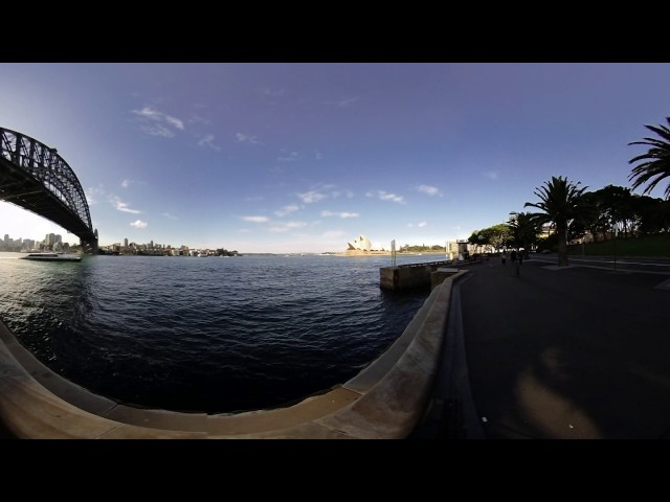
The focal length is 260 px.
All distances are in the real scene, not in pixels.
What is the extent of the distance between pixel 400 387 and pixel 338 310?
15810 millimetres

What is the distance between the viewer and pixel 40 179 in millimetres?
50875

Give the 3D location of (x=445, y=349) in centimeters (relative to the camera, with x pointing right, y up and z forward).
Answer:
(211, -189, 494)

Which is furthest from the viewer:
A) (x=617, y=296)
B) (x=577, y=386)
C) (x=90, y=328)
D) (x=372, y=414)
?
(x=90, y=328)

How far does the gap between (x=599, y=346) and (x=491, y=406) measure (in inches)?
140

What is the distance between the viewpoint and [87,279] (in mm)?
38406

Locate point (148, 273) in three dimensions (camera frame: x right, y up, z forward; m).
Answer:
(-36.41, -4.39, 50.31)

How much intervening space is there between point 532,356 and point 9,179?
7234 cm

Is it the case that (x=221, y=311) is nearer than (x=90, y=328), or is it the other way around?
(x=90, y=328)

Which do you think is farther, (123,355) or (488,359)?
(123,355)

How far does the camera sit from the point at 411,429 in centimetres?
241

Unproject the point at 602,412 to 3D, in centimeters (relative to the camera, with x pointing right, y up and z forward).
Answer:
(286, -173, 276)

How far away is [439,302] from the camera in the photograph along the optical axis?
8.28 metres

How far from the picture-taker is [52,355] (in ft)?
31.9

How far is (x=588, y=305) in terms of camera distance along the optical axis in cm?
811

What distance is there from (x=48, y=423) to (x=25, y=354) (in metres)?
4.92

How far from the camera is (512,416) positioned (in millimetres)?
2770

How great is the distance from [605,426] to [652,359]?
111 inches

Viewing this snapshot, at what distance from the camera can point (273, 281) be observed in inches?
1496

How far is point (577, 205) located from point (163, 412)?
33189 mm

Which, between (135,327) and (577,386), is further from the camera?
(135,327)

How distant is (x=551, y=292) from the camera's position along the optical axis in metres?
11.0

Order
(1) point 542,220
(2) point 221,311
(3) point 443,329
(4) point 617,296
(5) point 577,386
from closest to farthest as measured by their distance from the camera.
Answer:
1. (5) point 577,386
2. (3) point 443,329
3. (4) point 617,296
4. (2) point 221,311
5. (1) point 542,220
